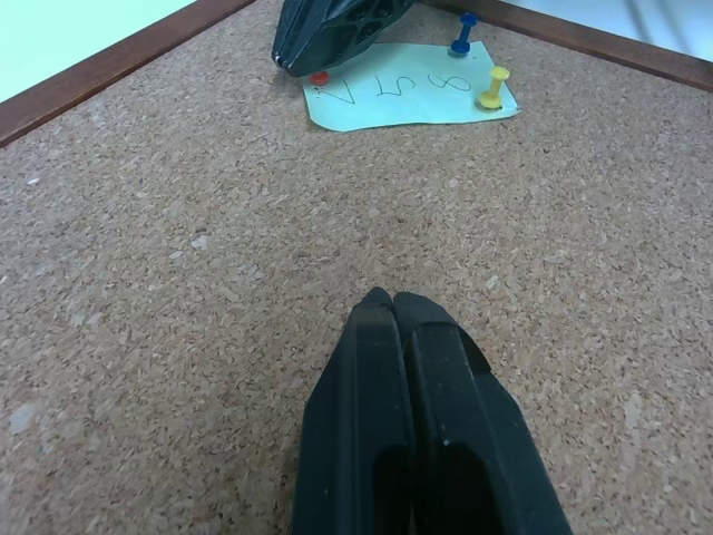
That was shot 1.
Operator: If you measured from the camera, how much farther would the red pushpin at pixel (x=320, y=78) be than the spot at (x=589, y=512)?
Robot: 3.1 inches
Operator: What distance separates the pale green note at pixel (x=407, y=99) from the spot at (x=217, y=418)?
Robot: 4.8 inches
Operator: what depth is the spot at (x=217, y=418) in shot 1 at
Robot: 3.5 inches
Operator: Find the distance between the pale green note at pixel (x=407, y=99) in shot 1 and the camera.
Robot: 6.1 inches
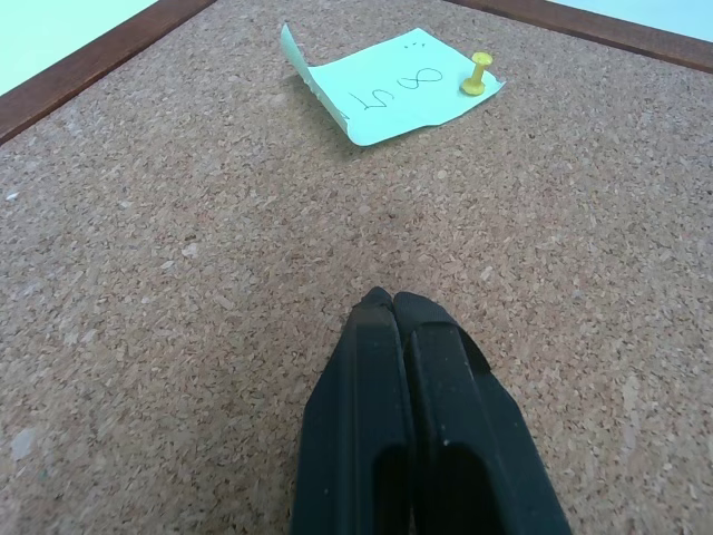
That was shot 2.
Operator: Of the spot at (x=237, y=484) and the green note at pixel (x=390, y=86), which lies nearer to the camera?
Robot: the spot at (x=237, y=484)
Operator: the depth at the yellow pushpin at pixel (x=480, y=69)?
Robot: 5.7 inches
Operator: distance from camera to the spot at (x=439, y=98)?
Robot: 5.9 inches
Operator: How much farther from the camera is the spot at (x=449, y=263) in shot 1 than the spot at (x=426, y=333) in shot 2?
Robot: 1.5 inches
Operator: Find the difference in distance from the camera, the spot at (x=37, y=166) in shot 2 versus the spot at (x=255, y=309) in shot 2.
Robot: 1.0 inches
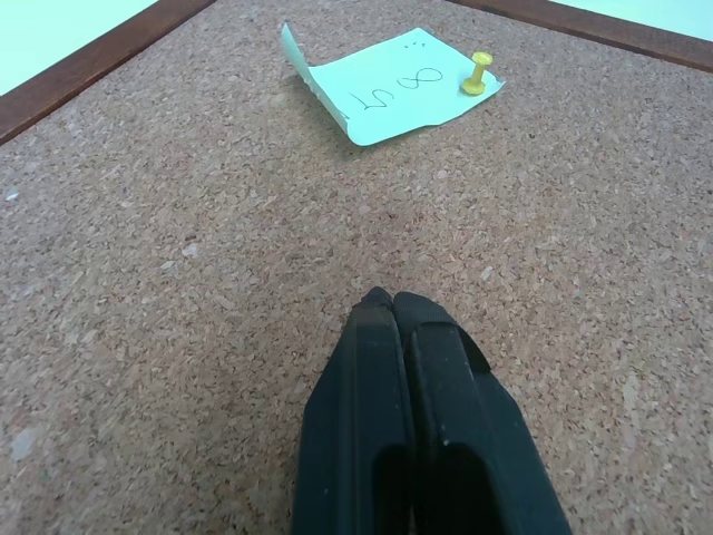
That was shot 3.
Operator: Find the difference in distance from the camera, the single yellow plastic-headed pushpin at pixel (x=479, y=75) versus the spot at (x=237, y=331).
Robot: 1.7 inches
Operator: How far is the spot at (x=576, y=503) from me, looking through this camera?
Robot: 3.3 inches
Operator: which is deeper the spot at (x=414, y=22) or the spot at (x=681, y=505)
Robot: the spot at (x=414, y=22)
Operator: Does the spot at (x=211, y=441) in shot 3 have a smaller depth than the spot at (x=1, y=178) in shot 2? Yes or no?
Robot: yes
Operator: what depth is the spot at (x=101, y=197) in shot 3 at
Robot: 4.9 inches
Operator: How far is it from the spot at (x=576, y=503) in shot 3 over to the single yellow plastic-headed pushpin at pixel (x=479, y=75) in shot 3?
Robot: 5.0 inches
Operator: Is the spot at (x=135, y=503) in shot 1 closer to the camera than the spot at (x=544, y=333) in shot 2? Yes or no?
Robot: yes
